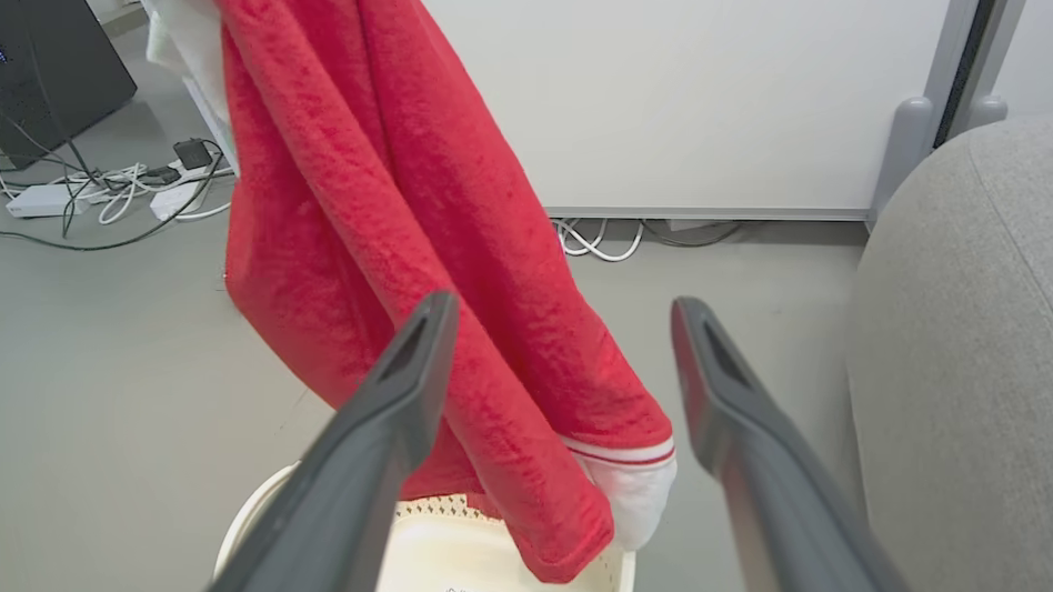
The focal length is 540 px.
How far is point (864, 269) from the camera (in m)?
0.485
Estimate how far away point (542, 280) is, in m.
0.199
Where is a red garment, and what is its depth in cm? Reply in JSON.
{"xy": [387, 210], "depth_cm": 15.2}
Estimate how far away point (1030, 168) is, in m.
0.335
